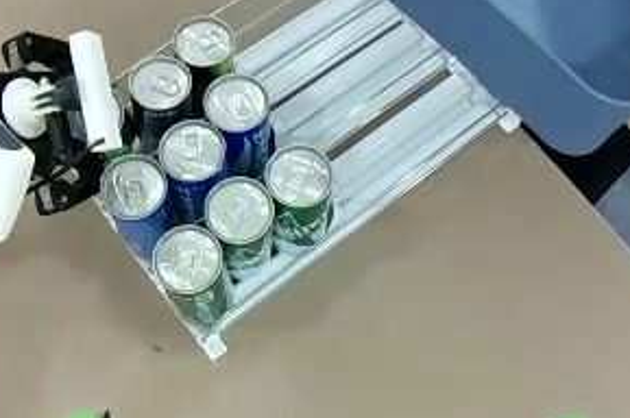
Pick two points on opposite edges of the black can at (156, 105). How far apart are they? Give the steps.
Real span: about 4.8 cm
Opposite edges: (131, 105), (190, 105)
Span in pixels = 190 - 131 = 59 px
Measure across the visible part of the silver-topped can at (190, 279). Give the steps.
Real span: about 4.6 cm
Opposite edges: (169, 293), (223, 260)
Span in pixels = sqrt((223 - 169)^2 + (293 - 260)^2) = 63 px
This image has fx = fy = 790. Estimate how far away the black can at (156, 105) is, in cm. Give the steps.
Distance = focal length * real span / span in pixels = 790 * 4.8 / 59 = 64.3 cm
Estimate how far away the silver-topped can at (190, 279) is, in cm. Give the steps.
Distance = focal length * real span / span in pixels = 790 * 4.6 / 63 = 57.7 cm
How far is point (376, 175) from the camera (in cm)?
73.5
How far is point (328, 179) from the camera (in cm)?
58.8
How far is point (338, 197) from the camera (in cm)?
72.5
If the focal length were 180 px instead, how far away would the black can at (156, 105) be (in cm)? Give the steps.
Distance = focal length * real span / span in pixels = 180 * 4.8 / 59 = 14.6 cm
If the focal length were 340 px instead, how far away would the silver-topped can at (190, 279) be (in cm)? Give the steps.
Distance = focal length * real span / span in pixels = 340 * 4.6 / 63 = 24.8 cm
